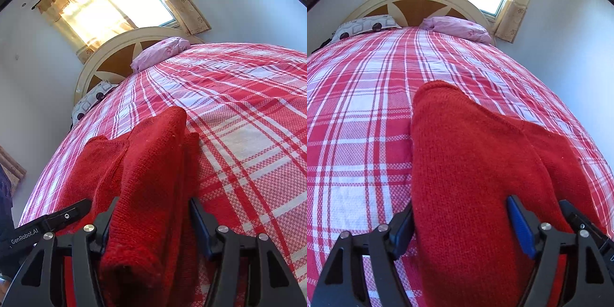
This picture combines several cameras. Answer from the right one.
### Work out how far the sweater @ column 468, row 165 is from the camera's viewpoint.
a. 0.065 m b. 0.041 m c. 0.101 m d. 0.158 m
c

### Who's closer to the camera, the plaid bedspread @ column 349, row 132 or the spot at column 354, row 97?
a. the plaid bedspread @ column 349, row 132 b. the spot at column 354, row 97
a

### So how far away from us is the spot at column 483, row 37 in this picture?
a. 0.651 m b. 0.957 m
b

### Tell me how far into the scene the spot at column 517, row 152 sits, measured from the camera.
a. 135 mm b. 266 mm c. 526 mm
a

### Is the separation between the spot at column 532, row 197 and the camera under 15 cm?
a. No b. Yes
b

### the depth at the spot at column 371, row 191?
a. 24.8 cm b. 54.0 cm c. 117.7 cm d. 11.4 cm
d

